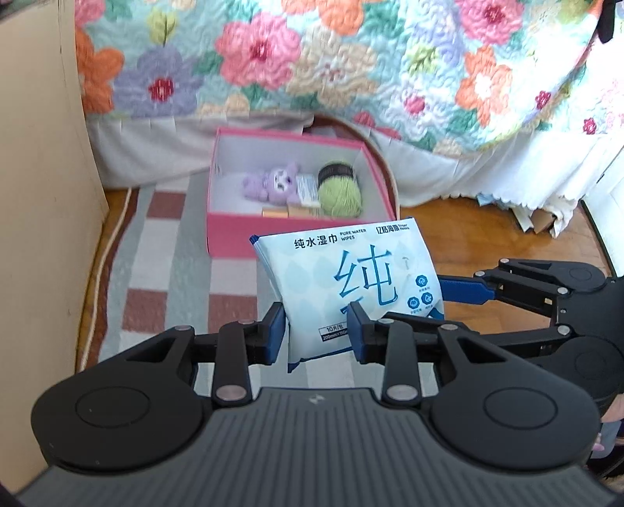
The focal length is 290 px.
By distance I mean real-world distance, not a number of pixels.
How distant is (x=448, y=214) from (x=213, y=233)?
1.892 ft

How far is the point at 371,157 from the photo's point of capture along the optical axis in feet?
1.870

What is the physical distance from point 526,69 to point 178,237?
75.8cm

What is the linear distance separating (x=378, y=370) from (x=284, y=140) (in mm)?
420

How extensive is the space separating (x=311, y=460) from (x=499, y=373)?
54 millimetres

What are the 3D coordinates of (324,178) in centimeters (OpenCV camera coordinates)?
(1.8, -11.7, 53.7)

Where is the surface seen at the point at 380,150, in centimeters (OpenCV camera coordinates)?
(13.4, -18.3, 56.0)

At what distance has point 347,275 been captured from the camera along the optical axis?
16.0 centimetres

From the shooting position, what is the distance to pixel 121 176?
438 mm

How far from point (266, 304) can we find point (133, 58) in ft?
1.421

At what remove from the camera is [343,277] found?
15.9 cm

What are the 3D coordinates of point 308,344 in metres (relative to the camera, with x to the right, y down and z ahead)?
(-0.003, 0.053, 0.144)

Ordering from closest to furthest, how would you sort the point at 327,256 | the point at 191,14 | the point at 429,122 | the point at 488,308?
the point at 327,256 → the point at 191,14 → the point at 429,122 → the point at 488,308

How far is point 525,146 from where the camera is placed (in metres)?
0.568

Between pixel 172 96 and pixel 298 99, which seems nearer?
pixel 172 96

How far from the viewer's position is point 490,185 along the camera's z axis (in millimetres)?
686

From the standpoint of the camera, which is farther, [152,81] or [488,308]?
[488,308]

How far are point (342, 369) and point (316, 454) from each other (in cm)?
37.3

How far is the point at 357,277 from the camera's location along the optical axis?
161 millimetres

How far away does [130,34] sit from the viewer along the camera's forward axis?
278mm

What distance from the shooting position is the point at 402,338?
89mm

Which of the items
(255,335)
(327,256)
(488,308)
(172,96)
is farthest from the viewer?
(488,308)

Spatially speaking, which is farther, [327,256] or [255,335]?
[327,256]
